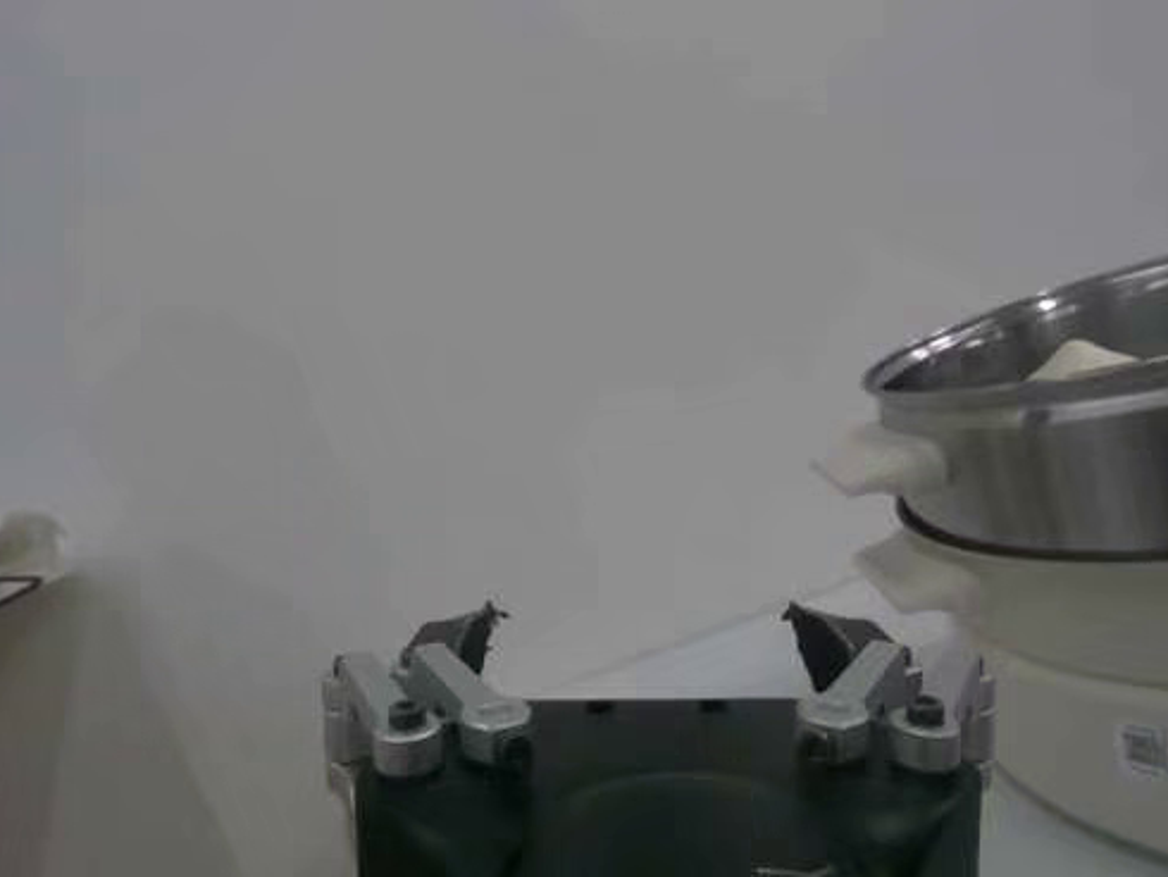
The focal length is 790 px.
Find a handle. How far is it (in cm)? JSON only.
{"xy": [880, 461], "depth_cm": 35.5}
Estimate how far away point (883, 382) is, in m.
0.421
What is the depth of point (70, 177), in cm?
59.2
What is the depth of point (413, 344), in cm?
63.9
